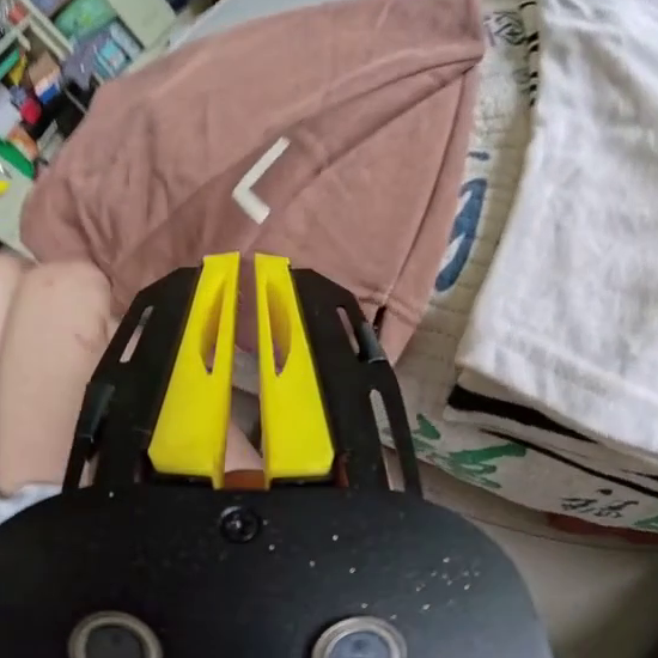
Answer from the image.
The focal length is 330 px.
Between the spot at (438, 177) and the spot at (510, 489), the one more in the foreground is the spot at (438, 177).
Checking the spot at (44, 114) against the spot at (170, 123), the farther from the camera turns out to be the spot at (44, 114).
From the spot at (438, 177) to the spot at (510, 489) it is 0.259 m.
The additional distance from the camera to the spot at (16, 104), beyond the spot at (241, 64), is 1.051 m.
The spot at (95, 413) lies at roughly 0.061 m from the camera.
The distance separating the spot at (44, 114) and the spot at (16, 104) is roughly 0.256 m.
